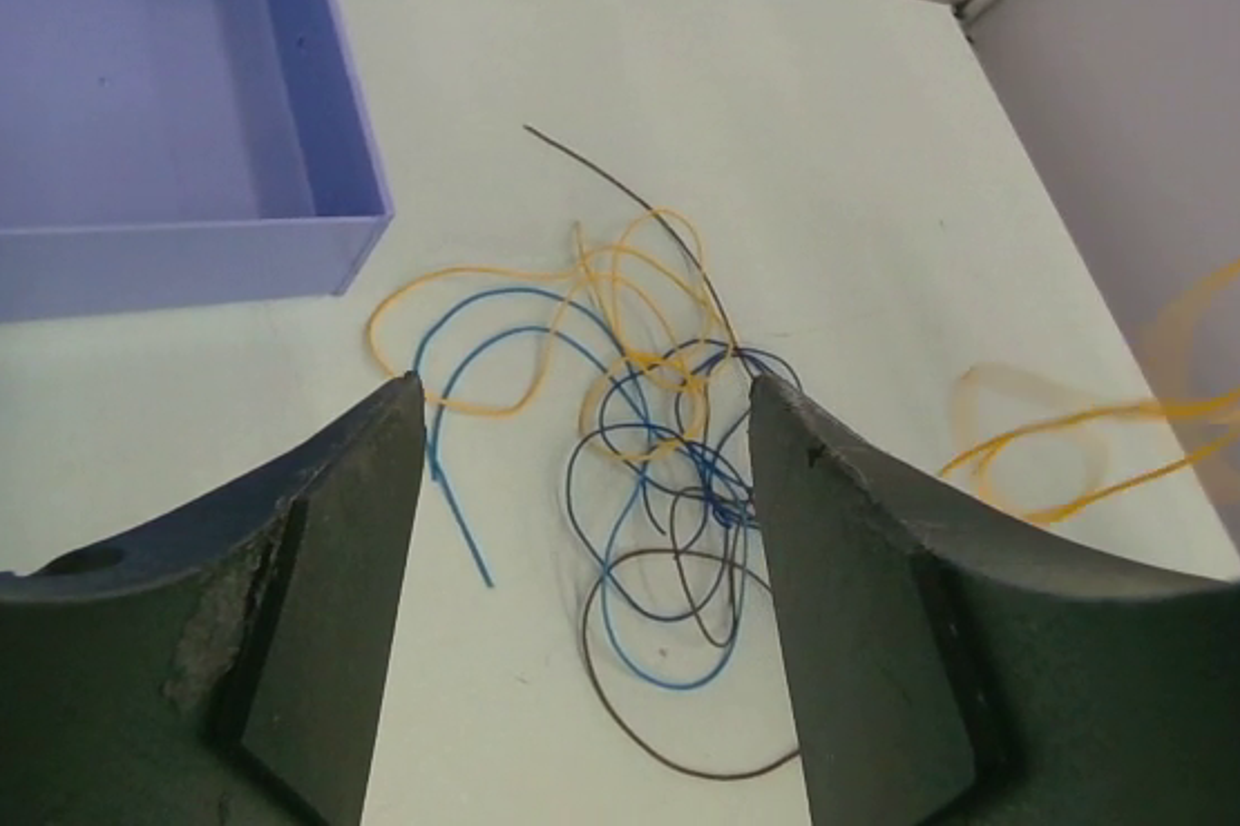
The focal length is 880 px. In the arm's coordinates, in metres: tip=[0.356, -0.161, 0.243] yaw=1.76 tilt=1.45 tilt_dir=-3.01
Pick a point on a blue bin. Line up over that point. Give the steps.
Blue bin: at (121, 123)
Spot straight below the gripper: (300, 632)
Offset right in the image ≈ -0.113 m
Offset up in the image ≈ 0.198 m
Image right, in the arm's axes = (cos(yaw), sin(yaw)) = (cos(1.76), sin(1.76)) = (-0.188, 0.982)
Image up, in the arm's axes = (-sin(yaw), cos(yaw)) = (-0.982, -0.188)
Move = offset right × image right + offset up × image up = -0.113 × (-0.188, 0.982) + 0.198 × (-0.982, -0.188) = (-0.173, -0.148) m
Goal = tip + move = (0.356, -0.161) + (-0.173, -0.148) = (0.183, -0.309) m
Distance to move = √((-0.173)² + (-0.148)²) = 0.228 m
Lined up to begin with (within 0.02 m)? 0.228 ≥ 0.02, so no
